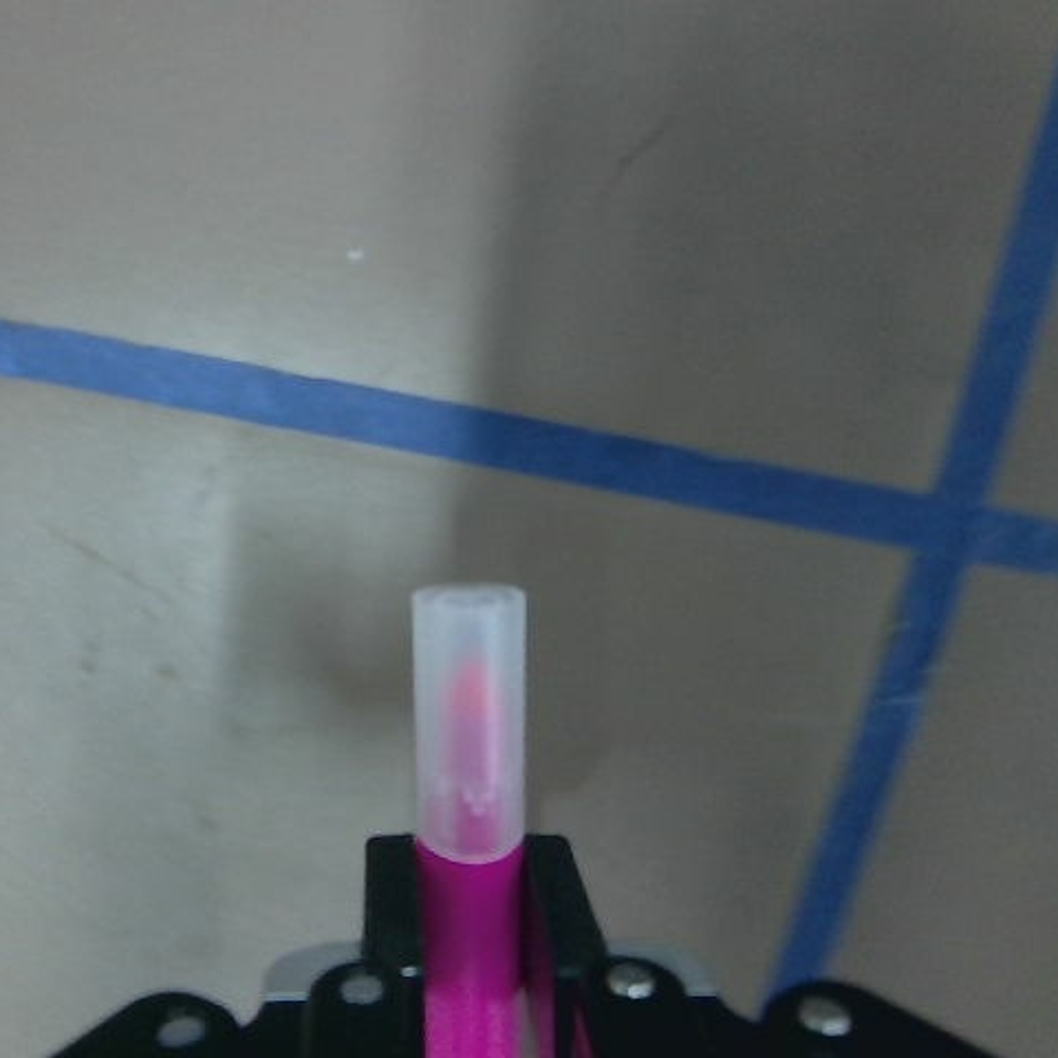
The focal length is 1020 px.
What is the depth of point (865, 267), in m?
0.173
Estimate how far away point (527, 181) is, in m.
0.172
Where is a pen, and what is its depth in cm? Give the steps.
Location: (466, 627)
Edge pixels: (419, 821), (523, 821)
Size in the image = 523 - 419 = 104 px
Physical size ≈ 1.4 cm
Distance = focal length · physical size / size in the image = 1020 · 1.4 / 104 = 13.7 cm
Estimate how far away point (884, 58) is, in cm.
16.7
